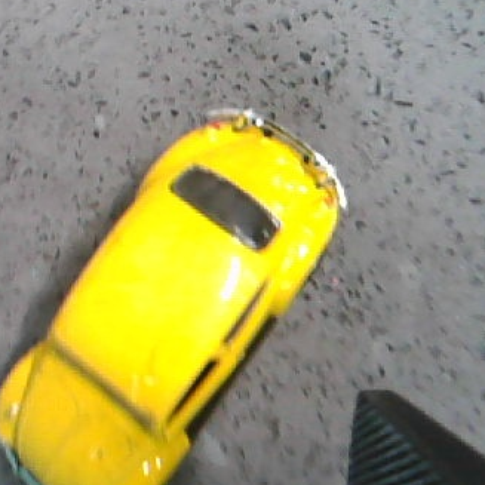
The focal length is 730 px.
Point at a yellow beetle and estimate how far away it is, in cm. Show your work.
Location: (226, 229)
Edges: (87, 264), (236, 367)
Span in the image = √((236 - 87)² + (367 - 264)²) = 181 px
Physical span ≈ 4.4 cm
Distance from the camera = focal length × physical span / span in the image = 730 × 4.4 / 181 = 17.7 cm
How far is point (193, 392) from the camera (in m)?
0.17
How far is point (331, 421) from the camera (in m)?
0.19
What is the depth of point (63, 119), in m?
0.22
